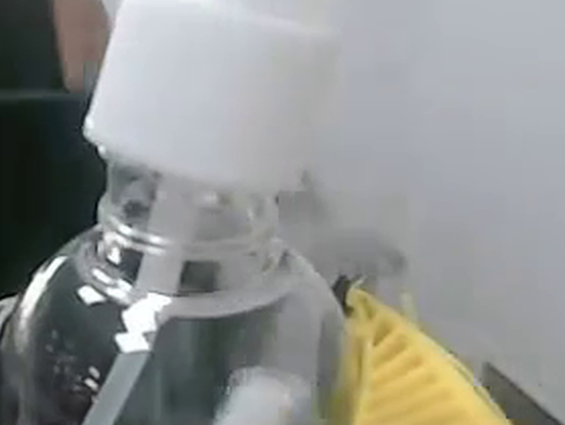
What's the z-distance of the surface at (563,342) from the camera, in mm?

About 1308 millimetres

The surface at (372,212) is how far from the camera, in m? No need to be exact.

About 1.79 metres

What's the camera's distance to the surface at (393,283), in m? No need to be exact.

About 1.79 metres

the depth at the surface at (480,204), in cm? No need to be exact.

About 150 centimetres

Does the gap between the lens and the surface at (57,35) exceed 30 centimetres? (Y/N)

Y

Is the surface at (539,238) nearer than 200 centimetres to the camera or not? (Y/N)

Y

